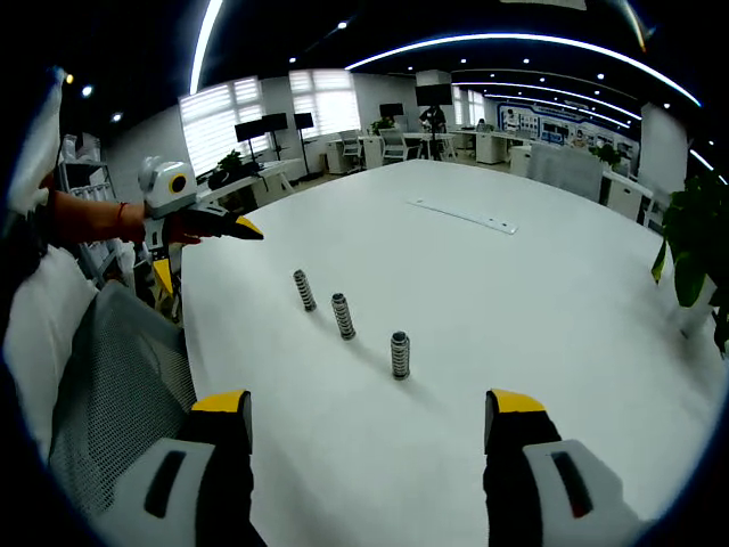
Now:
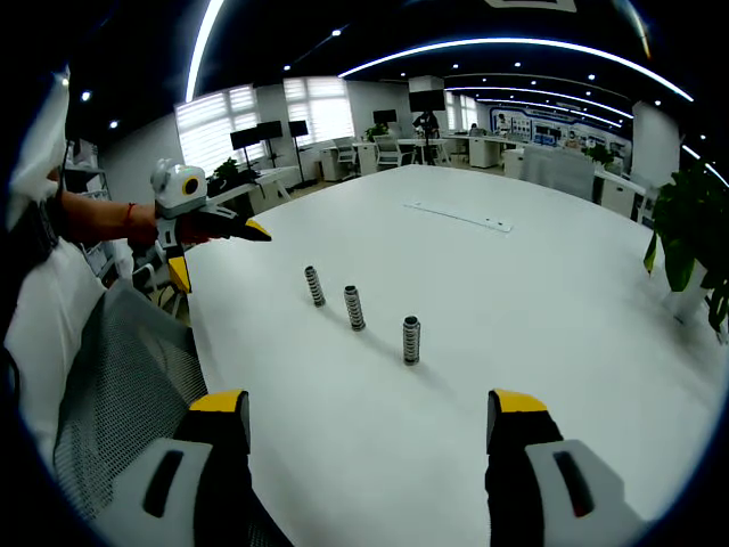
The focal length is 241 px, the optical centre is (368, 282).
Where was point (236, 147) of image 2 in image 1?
[240, 139]
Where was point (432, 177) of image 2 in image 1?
[436, 173]
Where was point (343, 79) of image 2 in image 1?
[349, 71]
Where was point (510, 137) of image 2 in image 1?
[518, 133]
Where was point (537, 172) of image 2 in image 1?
[543, 170]
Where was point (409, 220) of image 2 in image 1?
[409, 219]
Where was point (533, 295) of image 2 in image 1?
[535, 306]
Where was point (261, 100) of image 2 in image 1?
[266, 93]
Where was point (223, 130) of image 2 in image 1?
[228, 122]
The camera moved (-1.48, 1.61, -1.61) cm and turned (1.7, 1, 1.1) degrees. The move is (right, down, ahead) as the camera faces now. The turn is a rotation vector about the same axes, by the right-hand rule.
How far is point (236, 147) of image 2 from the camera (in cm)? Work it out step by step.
Match in image 1: (240, 139)
Lens distortion: too large to triangulate
Estimated depth ≈ 327.6 cm
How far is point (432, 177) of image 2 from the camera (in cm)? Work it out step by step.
Match in image 1: (436, 173)
Lens distortion: too large to triangulate
Estimated depth ≈ 92.7 cm
